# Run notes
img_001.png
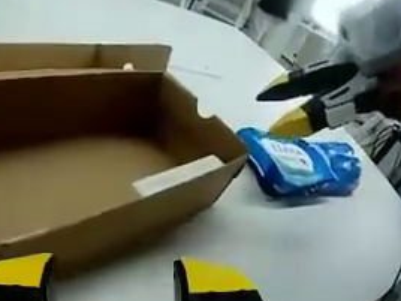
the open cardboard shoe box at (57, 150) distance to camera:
318 mm.
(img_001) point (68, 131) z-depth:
329 mm.
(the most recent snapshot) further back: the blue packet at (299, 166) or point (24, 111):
The blue packet at (299, 166).
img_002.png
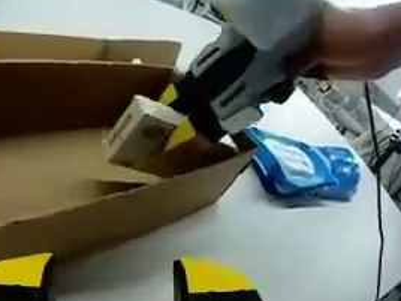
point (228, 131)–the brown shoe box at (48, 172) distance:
170 mm.
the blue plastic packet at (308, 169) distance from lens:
490 mm.
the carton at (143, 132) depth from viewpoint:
265 mm.
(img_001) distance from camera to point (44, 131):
302 mm.
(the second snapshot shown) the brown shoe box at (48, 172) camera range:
273 mm.
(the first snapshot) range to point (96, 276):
242 mm.
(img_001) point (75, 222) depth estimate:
173 mm.
